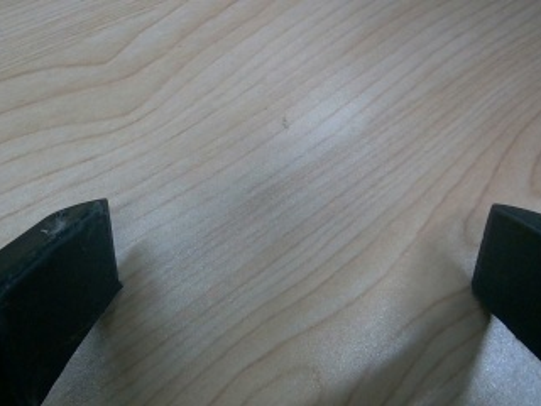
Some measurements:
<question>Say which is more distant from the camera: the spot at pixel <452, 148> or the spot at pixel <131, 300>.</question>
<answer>the spot at pixel <452, 148></answer>
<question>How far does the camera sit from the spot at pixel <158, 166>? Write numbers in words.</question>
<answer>four inches</answer>
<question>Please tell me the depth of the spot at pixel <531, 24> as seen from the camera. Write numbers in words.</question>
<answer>five inches</answer>
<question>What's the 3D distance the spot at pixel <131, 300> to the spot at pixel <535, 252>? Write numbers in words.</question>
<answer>four inches</answer>
